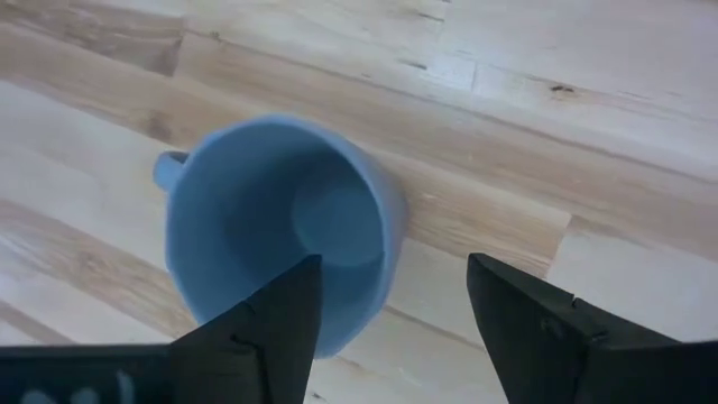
In an upside-down mirrored copy of this picture, flipped only top to bottom, which half holds the handle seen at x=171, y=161: left or right?
left
If this image were spun half a turn, would the gripper appear right of the light blue mug?
no
If I slice the image with a vertical cut through the gripper, which piece, right or left, would contain the light blue mug?
left
Would rotating the camera to the left push the handle further from the centre of view?
no
